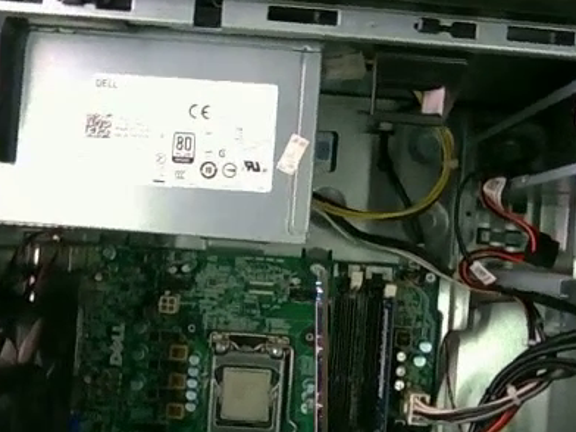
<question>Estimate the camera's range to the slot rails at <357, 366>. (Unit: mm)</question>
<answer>360</answer>
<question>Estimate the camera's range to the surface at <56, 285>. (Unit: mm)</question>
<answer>327</answer>
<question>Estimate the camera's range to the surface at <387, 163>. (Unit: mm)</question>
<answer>382</answer>
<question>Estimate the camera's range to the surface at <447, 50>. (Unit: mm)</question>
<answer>230</answer>
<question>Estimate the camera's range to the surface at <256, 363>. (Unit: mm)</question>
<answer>362</answer>
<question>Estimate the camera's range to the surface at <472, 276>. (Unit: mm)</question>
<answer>348</answer>
